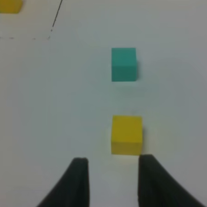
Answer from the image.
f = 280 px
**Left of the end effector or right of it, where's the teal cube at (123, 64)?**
Right

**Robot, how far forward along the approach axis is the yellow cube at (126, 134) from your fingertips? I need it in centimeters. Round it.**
Roughly 20 cm

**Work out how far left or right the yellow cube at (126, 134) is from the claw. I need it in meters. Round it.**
0.03 m right

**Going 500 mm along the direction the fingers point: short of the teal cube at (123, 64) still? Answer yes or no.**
No

